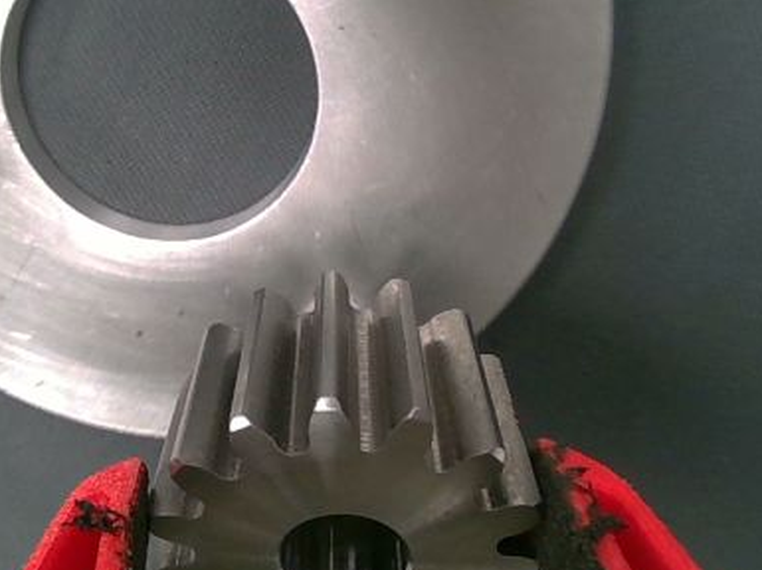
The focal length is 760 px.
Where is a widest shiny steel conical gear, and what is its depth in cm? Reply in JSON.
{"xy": [347, 475], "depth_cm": 8.3}
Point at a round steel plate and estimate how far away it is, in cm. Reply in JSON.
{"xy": [452, 0], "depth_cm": 11.1}
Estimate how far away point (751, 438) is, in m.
0.153
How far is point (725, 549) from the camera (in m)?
0.167
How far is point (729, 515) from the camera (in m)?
0.163
